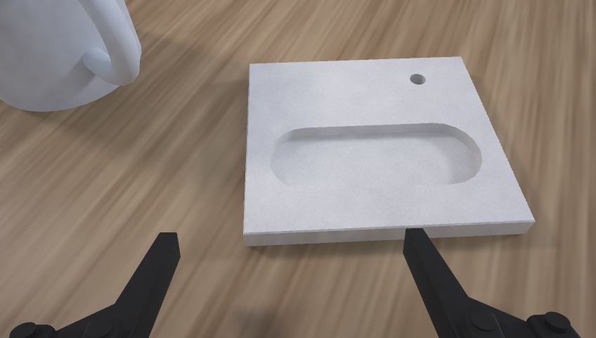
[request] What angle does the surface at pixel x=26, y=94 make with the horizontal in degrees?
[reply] Roughly 90 degrees.
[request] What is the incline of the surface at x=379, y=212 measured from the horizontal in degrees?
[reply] Roughly 0 degrees.
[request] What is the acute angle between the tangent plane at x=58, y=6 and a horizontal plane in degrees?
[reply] Roughly 90 degrees.
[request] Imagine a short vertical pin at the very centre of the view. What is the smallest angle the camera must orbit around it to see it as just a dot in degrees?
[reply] Roughly 37 degrees.
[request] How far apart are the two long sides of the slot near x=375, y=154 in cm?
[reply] Roughly 3 cm.
